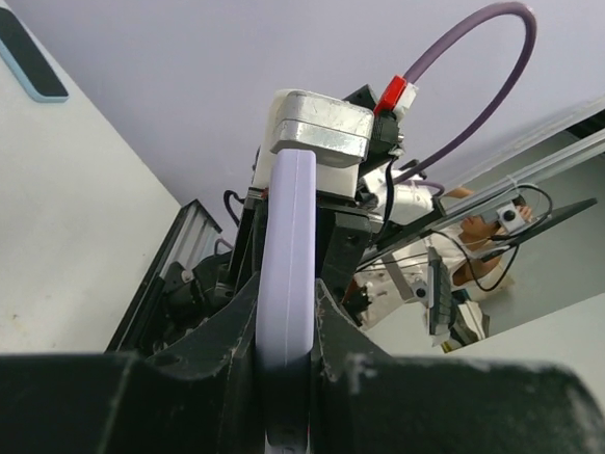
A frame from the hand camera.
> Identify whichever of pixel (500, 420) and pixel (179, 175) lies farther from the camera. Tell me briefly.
Farther: pixel (179, 175)
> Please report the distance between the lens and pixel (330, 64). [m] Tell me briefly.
0.762 m, roughly.
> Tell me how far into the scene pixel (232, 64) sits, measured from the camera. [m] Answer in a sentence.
That's 0.747 m.
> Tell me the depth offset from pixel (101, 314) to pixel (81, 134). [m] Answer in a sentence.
Pixel (81, 134) is 0.135 m farther back.
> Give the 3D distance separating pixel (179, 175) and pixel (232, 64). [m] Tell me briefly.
Straight line: 0.247 m.
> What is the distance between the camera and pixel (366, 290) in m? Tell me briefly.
Approximately 1.584 m.
